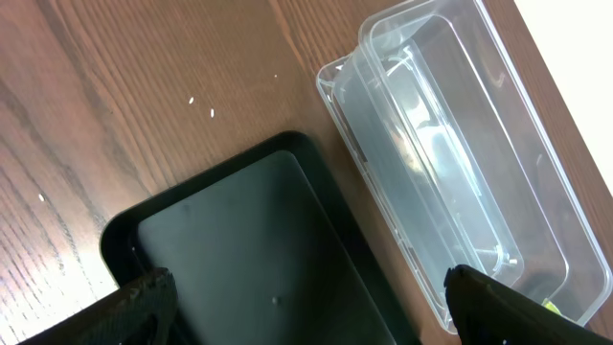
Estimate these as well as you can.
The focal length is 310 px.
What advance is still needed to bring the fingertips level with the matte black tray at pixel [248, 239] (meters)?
0.163 meters

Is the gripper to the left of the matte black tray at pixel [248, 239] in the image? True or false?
false

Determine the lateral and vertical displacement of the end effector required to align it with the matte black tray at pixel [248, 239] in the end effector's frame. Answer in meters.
left by 0.056 meters and down by 0.111 meters

